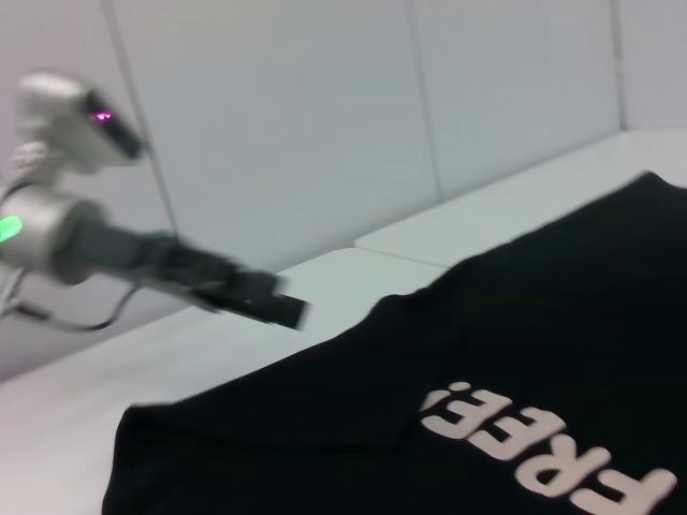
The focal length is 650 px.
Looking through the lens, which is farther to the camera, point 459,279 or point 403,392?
point 459,279

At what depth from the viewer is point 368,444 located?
1.344 ft

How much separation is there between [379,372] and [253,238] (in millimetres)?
378

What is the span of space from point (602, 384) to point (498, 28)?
2.259 ft

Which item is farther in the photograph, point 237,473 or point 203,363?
point 203,363

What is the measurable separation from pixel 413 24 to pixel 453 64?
8.7cm

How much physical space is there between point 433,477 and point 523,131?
76.9 cm

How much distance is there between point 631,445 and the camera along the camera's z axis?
35.2cm

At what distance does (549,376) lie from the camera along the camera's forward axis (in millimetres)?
440

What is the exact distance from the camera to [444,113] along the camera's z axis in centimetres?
94.2

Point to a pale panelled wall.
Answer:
(323, 108)

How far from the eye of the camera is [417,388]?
1.517 ft

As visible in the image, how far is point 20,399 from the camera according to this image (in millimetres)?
628

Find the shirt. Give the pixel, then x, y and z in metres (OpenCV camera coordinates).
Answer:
[451, 354], at (0.078, 0.073, 0.499)

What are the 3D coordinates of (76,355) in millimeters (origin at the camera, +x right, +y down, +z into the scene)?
(-295, 104, 709)

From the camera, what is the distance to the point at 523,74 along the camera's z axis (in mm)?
1001

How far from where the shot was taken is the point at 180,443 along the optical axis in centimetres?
46.5

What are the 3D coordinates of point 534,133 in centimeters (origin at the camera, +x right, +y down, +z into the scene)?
(29.2, -19.9, 103.6)

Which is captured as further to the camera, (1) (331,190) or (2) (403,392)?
(1) (331,190)
